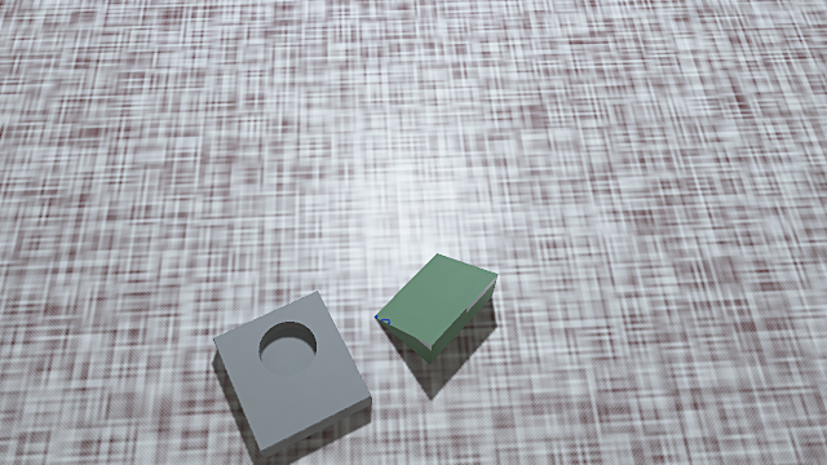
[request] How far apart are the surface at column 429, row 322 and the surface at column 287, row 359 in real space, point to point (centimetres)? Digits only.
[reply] 8.0
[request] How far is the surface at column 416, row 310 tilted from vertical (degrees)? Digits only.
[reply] 55
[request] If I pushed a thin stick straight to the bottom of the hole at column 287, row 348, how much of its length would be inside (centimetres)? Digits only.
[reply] 0.9
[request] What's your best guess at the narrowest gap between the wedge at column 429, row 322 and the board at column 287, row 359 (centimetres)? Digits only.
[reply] 2.3
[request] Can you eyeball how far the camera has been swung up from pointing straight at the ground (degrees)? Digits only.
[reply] 30
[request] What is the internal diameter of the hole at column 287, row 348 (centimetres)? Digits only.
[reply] 3.1
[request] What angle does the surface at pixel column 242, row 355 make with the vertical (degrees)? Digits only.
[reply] 90
